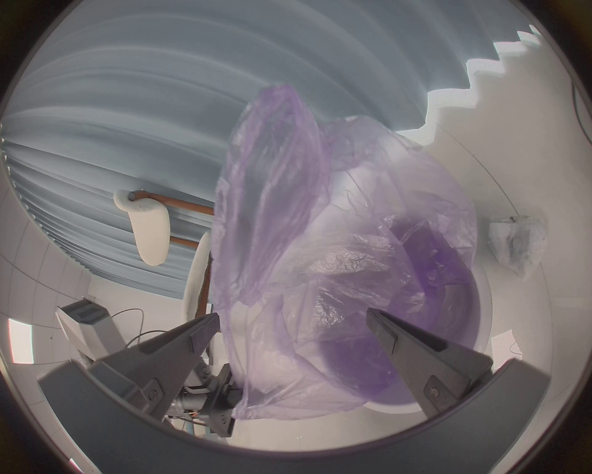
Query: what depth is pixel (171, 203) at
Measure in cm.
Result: Its depth is about 45.0 centimeters.
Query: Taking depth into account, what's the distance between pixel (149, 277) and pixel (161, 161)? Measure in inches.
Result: 66.6 inches or so.
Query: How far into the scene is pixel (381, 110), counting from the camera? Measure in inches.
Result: It's 13.7 inches away.
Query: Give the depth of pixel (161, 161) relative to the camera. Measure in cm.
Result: Roughly 38.8 centimeters from the viewpoint.
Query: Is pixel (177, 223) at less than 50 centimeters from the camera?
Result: no
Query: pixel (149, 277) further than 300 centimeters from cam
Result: no
